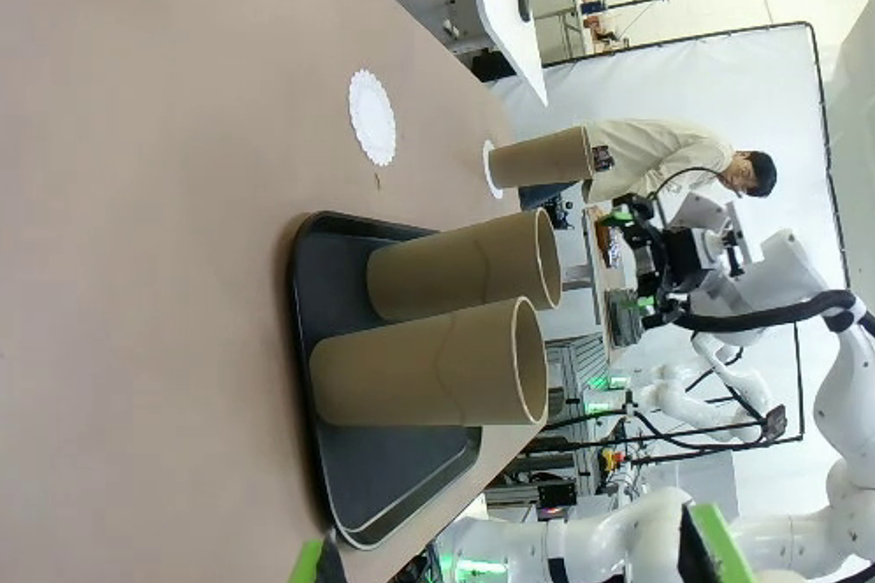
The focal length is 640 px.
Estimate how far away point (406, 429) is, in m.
0.578
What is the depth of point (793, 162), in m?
3.333
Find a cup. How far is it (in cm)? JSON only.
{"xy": [470, 366], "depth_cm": 38.3}
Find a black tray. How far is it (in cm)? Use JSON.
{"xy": [376, 471], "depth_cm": 50.9}
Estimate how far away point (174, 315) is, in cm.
31.6
